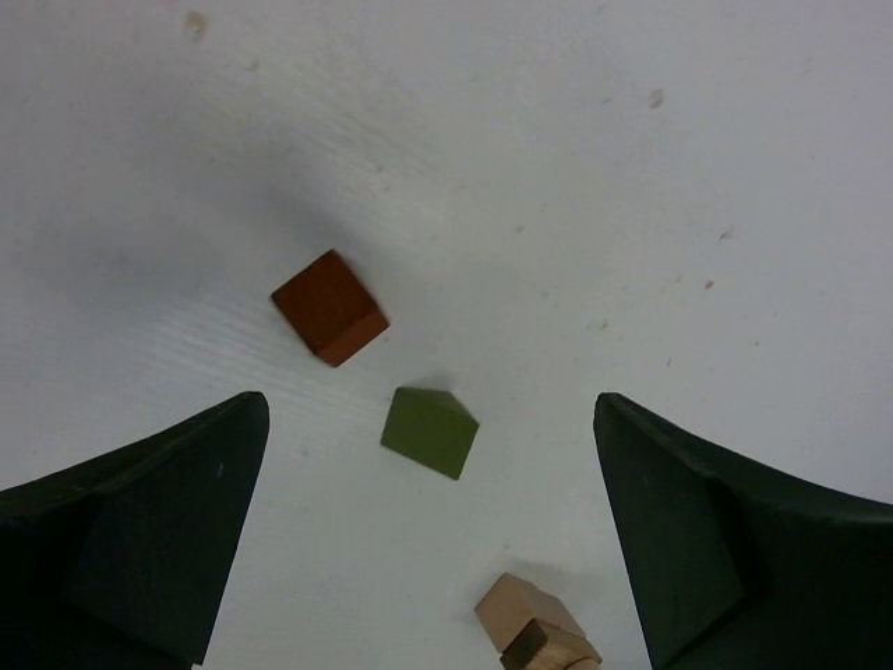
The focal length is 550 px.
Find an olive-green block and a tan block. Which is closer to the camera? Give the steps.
Olive-green block: pixel (429, 429), depth ≈ 23.3 cm
Tan block: pixel (512, 603), depth ≈ 30.4 cm
Compare the depths: 23.3 < 30.4
Answer: olive-green block
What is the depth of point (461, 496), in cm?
27.1
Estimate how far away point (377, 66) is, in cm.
17.9
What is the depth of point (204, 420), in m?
0.12
